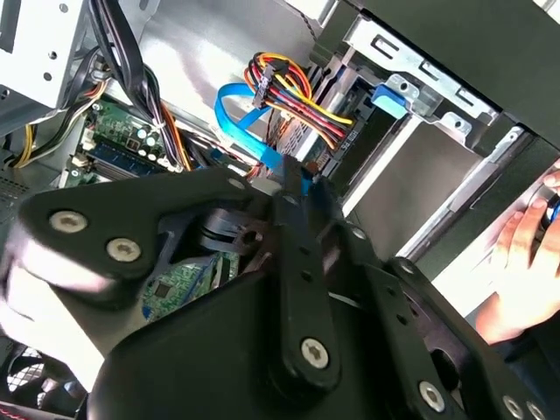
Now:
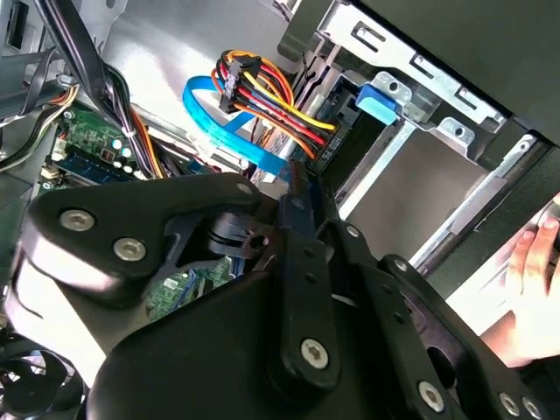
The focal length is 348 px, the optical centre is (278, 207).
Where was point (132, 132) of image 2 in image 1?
[162, 124]
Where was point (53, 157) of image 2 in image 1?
[84, 147]
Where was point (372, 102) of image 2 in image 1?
[385, 100]
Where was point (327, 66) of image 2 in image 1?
[343, 65]
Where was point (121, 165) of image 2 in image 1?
[145, 153]
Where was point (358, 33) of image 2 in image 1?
[376, 44]
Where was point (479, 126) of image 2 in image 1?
[475, 119]
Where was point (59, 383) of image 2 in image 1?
hidden
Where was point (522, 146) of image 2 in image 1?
[511, 136]
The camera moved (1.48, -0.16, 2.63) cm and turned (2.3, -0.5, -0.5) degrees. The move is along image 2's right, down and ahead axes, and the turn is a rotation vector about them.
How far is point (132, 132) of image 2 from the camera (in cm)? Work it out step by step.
Match in image 1: (162, 124)
Lens distortion: small
Corrected for the turn = (162, 124) rotated by (-2.3, 0.5, 0.5) degrees = (167, 138)
Disparity in x = 167 − 132 = 35 px
Pixels from centre = 167 − 278 = -111 px
Depth = (focal length × move right − pixels from centre × move ahead) / disparity = (348 × 1.48 − (-111) × 2.63) / 35 = (515.04 − (-291.93)) / 35 = 806.97 / 35 = 23.1 cm
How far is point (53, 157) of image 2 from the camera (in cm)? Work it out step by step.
Match in image 1: (84, 147)
Lens distortion: small
Corrected for the turn = (84, 147) rotated by (-2.3, 0.5, 0.5) degrees = (90, 160)
Disparity in x = 90 − 53 = 37 px
Pixels from centre = 90 − 278 = -188 px
Depth = (focal length × move right − pixels from centre × move ahead) / disparity = (348 × 1.48 − (-188) × 2.63) / 37 = (515.04 − (-494.44)) / 37 = 1009.48 / 37 = 27.3 cm
